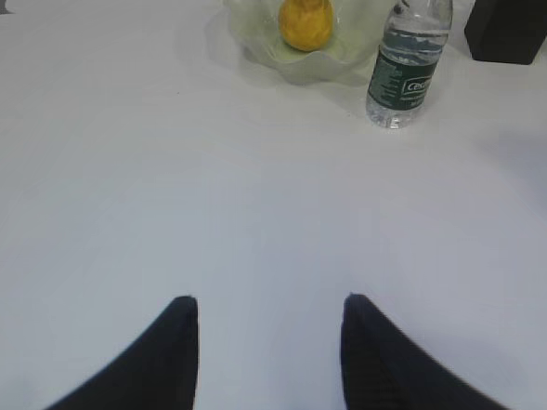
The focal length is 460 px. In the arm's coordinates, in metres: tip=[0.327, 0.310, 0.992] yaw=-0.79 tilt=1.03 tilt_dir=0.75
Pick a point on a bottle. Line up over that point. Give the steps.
Bottle: at (419, 23)
Going straight down, the gripper lands: below the picture
Error right in the picture ≈ 0.141 m
Error up in the picture ≈ 0.334 m
Picture right, in the arm's axes = (cos(yaw), sin(yaw)) = (cos(-0.79), sin(-0.79)) = (0.704, -0.710)
Picture up, in the arm's axes = (-sin(yaw), cos(yaw)) = (0.710, 0.704)
Move = error right × picture right + error up × picture up = 0.141 × (0.704, -0.710) + 0.334 × (0.710, 0.704) = (0.336, 0.135) m
Target = tip + move = (0.327, 0.310) + (0.336, 0.135) = (0.663, 0.445) m
Length of the move = √(0.336² + 0.135²) = 0.362 m
Lined up to begin with (within 0.02 m)? 0.362 ≥ 0.02, so no
